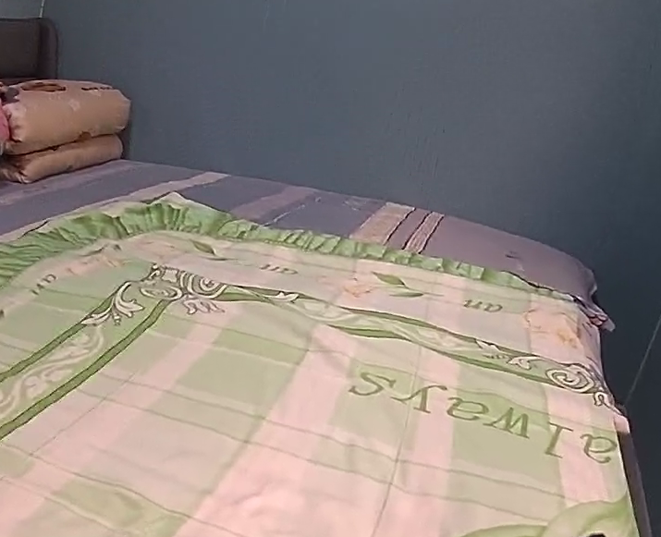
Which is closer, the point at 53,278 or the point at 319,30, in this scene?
the point at 53,278

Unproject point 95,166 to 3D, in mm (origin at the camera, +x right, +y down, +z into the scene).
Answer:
(-866, -411, 1982)

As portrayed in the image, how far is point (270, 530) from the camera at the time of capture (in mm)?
419

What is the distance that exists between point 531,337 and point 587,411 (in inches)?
8.19

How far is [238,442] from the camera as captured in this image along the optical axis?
1.761ft

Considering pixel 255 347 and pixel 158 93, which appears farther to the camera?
pixel 158 93

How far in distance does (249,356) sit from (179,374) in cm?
9.6

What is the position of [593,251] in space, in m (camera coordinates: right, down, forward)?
(0.841, -0.084, 1.710)

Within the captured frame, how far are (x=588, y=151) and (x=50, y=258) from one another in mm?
1521

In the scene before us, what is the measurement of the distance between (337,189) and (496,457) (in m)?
1.50

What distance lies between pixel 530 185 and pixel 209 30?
50.32 inches

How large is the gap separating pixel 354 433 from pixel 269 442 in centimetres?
9.3

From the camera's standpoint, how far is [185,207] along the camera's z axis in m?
1.27

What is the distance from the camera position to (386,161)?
6.200 ft

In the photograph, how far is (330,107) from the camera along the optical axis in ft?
6.28

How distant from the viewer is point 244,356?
0.70 m

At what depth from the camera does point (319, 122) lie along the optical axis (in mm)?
1935

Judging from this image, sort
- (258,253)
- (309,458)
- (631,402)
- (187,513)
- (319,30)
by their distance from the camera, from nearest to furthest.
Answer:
(187,513), (309,458), (258,253), (631,402), (319,30)

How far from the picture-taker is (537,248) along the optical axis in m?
1.64

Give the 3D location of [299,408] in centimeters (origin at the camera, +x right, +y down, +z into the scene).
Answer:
(-3.4, 15.3, 60.8)

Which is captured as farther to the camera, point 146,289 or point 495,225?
point 495,225

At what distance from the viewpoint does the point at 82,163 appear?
1.90m

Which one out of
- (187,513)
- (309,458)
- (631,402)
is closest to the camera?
(187,513)
